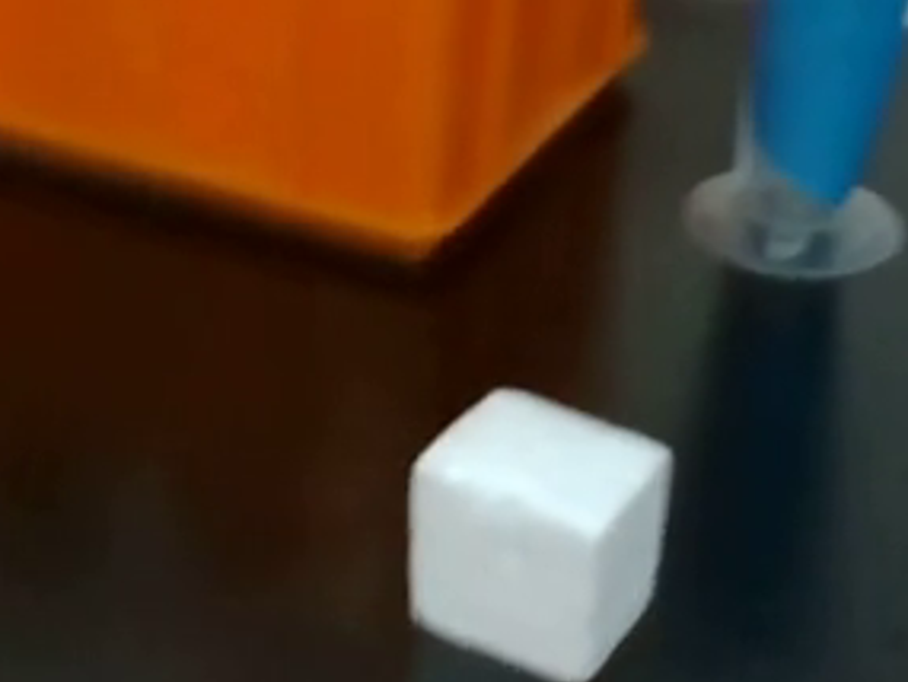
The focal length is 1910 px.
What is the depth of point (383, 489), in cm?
36.1
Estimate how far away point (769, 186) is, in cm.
44.7
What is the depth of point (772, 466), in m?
0.38
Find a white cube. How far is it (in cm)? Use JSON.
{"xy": [543, 536], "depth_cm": 30.6}
